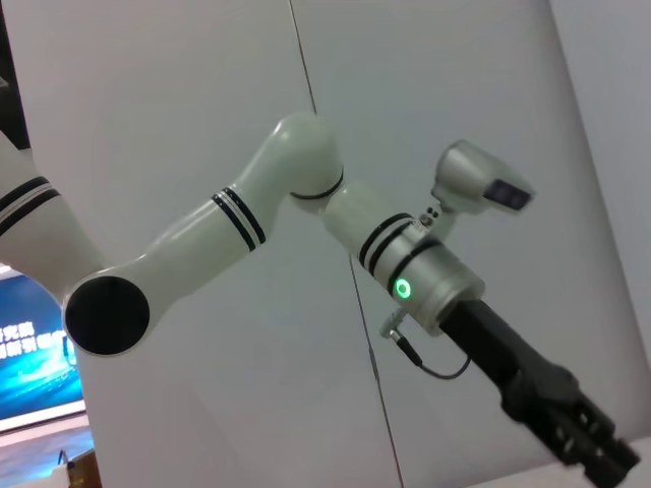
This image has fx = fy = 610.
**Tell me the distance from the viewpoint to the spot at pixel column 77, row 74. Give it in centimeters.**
Roughly 82.5 cm from the viewpoint.

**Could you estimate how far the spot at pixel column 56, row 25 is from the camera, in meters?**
I'd say 0.829 m.

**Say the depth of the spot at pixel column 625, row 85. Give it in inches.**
Close to 30.5 in.

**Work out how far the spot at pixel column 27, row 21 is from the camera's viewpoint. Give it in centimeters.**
The depth is 82.7 cm.

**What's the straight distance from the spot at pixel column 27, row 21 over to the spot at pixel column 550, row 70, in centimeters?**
Approximately 71.6 cm.

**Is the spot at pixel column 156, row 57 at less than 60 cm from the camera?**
no

